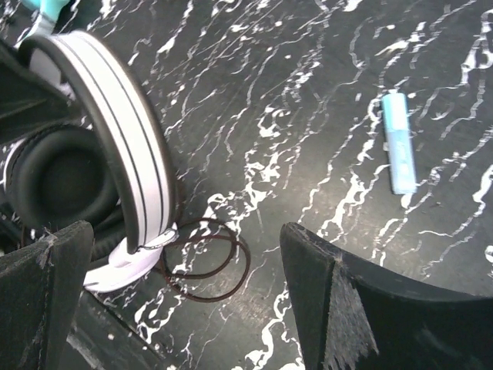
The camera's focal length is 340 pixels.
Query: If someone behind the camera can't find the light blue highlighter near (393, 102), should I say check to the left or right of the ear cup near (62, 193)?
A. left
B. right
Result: B. right
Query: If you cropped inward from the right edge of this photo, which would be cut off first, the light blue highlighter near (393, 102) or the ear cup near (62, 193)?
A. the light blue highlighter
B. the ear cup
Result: A. the light blue highlighter
